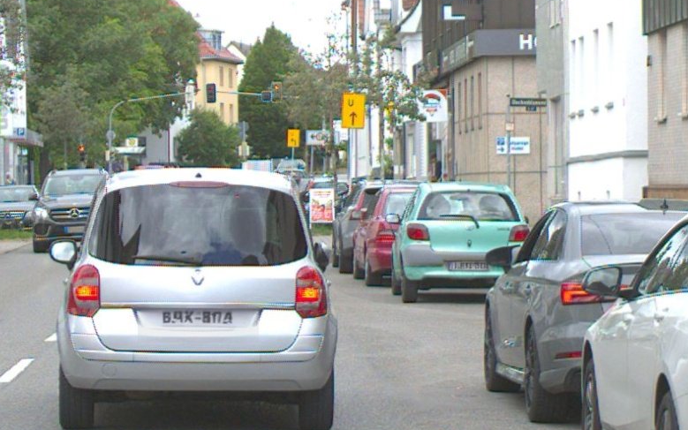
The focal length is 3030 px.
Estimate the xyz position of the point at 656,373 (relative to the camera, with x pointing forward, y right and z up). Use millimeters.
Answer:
(14099, 1451, -734)

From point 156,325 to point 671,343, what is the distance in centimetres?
433

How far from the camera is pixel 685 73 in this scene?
1751 inches

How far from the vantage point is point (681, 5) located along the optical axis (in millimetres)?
44338

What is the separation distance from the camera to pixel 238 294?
1714 cm

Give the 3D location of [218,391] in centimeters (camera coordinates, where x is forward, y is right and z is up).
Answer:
(1717, -71, -100)

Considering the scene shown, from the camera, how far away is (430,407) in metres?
20.3

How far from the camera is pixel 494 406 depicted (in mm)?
20555

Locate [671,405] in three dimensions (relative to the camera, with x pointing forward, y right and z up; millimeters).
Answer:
(13320, 1434, -830)

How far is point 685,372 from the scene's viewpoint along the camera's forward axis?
13254 mm

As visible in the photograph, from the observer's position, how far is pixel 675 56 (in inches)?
1904

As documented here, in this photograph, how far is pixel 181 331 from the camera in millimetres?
17235

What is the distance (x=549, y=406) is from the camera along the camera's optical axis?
1900cm
